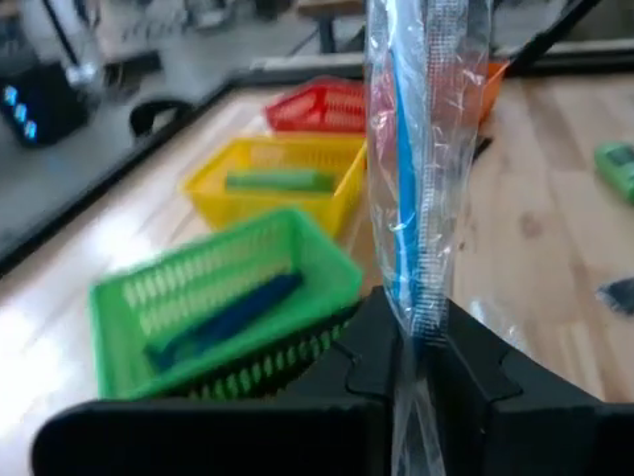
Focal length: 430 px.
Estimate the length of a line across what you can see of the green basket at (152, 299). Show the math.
True span ≈ 17.4 cm
Opposite edges: (96, 366), (352, 261)
Apparent span = √((352 - 96)² + (366 - 261)²) = 277 px
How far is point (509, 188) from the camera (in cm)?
49.4
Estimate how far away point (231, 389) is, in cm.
25.0
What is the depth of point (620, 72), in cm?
76.6
